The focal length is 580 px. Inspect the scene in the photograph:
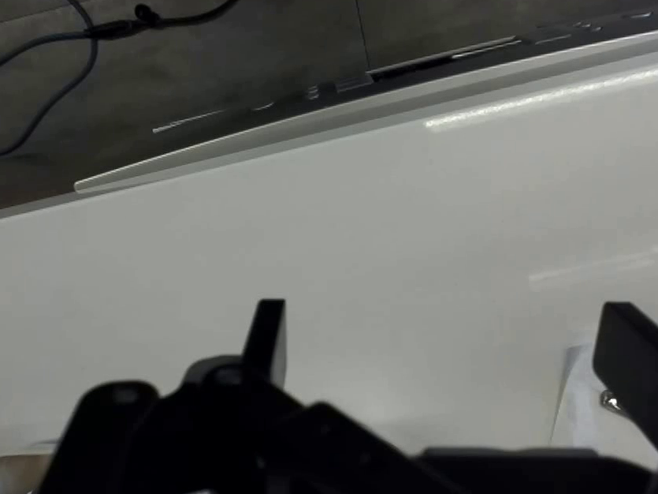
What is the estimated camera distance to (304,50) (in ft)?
3.750

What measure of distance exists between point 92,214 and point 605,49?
0.347 meters

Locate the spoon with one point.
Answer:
(611, 402)

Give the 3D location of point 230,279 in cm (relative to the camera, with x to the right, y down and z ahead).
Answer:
(-6.8, 2.3, 40.0)

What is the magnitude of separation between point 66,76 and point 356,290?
3.217 feet

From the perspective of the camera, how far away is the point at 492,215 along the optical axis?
390mm

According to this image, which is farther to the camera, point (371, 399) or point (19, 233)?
point (371, 399)

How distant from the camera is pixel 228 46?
113.6 cm

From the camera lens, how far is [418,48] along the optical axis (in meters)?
1.149

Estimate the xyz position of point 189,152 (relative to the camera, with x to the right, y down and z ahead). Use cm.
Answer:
(-9.3, -6.3, 38.7)

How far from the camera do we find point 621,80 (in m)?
0.360

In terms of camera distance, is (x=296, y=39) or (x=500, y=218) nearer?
(x=500, y=218)

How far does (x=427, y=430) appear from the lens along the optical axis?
0.449 meters

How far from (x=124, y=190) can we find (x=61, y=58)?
2.985ft

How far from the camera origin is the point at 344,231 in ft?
1.281

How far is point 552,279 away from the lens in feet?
1.338

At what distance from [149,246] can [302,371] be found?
142mm

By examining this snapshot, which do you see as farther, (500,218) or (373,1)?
(373,1)
